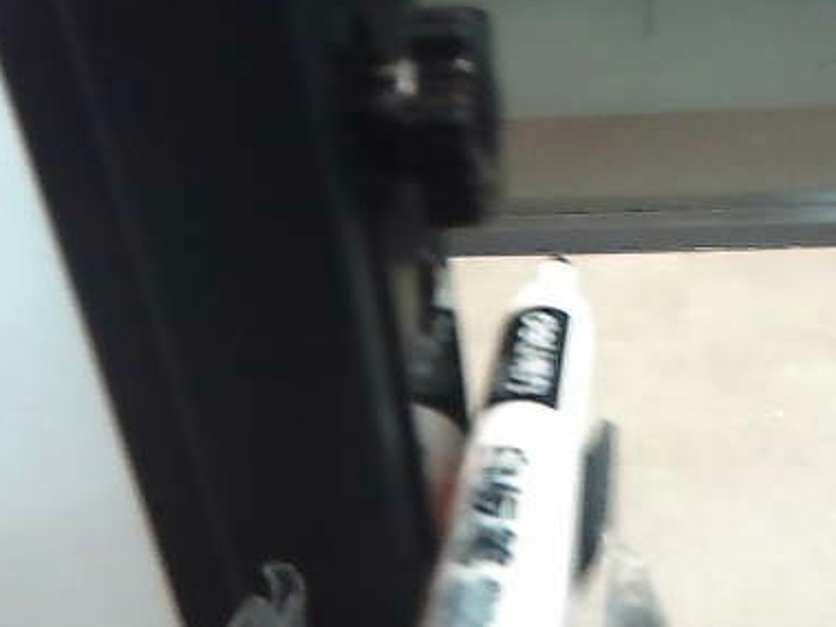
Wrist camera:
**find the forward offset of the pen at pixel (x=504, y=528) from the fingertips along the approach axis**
11 mm or so.

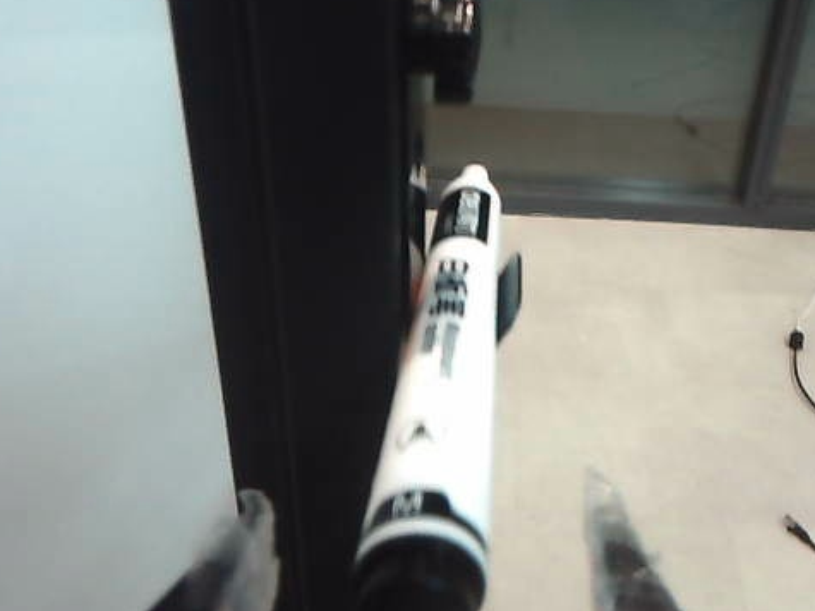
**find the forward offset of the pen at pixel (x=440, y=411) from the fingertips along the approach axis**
14 mm or so.

